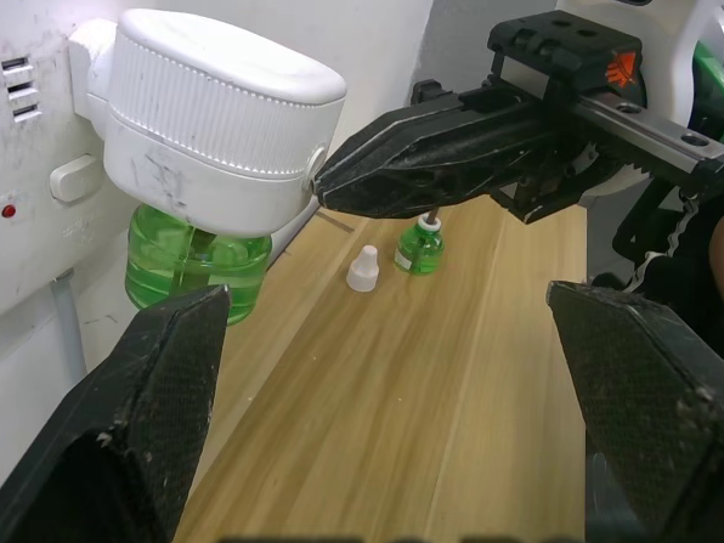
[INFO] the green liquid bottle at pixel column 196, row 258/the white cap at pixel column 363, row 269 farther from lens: the white cap
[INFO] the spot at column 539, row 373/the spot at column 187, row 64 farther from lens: the spot at column 539, row 373
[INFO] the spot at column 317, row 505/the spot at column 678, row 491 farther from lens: the spot at column 317, row 505
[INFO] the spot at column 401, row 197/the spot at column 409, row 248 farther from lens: the spot at column 409, row 248
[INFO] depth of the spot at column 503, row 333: 417 mm
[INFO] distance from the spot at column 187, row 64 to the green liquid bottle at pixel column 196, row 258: 46 mm
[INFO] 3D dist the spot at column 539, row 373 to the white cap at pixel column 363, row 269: 167 mm
